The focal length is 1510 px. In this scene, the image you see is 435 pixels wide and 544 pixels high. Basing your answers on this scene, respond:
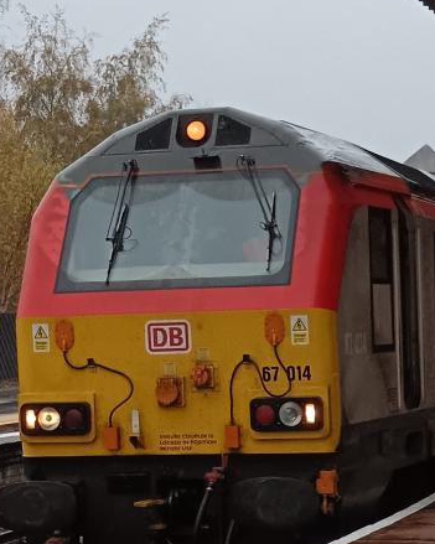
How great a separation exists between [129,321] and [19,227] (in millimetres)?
34018

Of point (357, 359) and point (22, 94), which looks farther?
point (22, 94)

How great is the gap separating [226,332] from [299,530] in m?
1.22

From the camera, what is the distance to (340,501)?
862cm

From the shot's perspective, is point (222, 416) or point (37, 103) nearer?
point (222, 416)

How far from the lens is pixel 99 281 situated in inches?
363

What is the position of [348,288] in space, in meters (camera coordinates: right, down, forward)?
(0.78, 0.10, 8.96)

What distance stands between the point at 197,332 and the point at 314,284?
0.75m

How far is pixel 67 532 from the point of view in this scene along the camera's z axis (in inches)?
351

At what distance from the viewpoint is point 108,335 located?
9067mm

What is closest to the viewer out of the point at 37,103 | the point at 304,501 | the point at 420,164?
the point at 304,501

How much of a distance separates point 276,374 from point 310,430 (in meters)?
0.38

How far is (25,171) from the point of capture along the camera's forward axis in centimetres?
4203

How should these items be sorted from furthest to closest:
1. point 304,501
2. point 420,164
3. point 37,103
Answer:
1. point 37,103
2. point 420,164
3. point 304,501

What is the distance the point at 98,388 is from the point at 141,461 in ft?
1.70

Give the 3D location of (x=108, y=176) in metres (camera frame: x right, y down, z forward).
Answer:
(-0.67, -0.59, 9.49)

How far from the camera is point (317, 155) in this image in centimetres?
894

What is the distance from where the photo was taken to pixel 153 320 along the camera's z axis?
8.95 metres

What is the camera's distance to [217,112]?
936 cm

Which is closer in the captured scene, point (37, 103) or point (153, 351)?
point (153, 351)

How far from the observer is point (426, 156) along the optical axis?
1548 inches

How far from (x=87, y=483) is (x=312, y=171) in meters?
2.28

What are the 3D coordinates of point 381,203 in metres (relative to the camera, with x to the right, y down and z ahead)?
(1.03, -0.43, 9.57)
